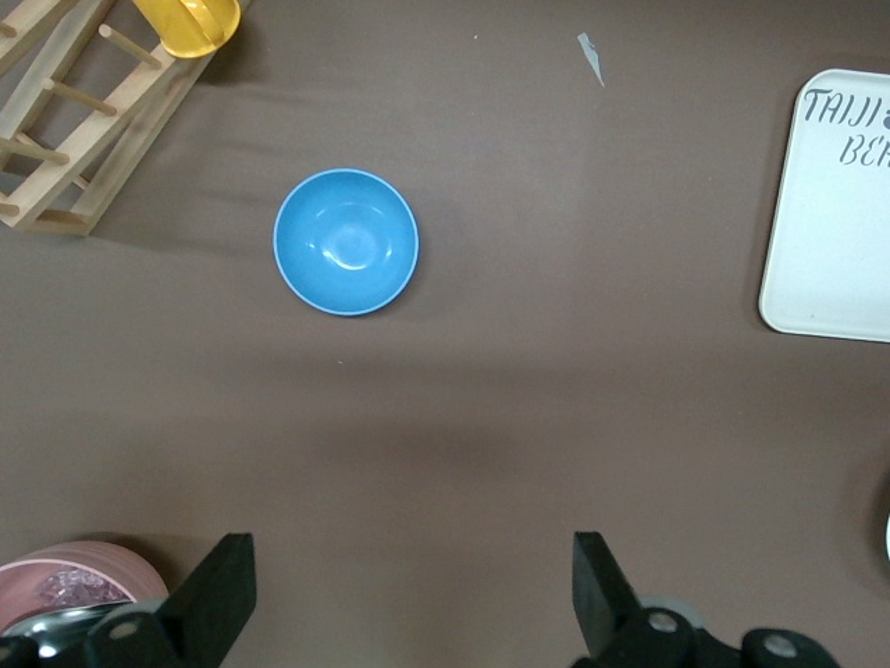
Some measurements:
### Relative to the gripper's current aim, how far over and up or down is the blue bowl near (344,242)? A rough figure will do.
0.10 m left, then 0.13 m up

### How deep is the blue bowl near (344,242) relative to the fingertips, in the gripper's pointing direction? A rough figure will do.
0.39 m

